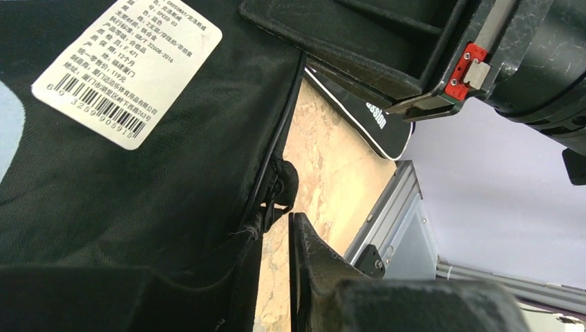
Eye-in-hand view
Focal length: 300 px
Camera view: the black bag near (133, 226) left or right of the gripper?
left
